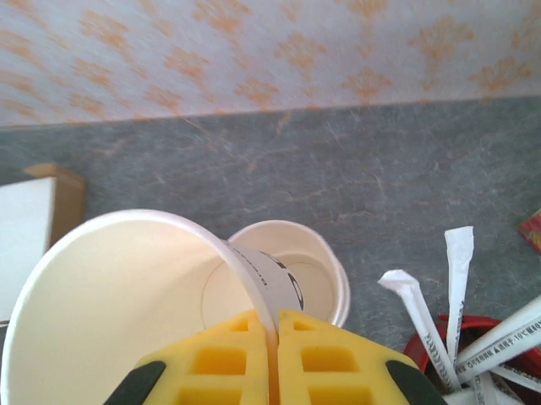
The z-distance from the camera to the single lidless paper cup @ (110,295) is 12cm.
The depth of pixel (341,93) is 42cm.
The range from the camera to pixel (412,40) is 34cm.
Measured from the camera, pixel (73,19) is 36cm away.
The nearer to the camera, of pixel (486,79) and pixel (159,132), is pixel (486,79).
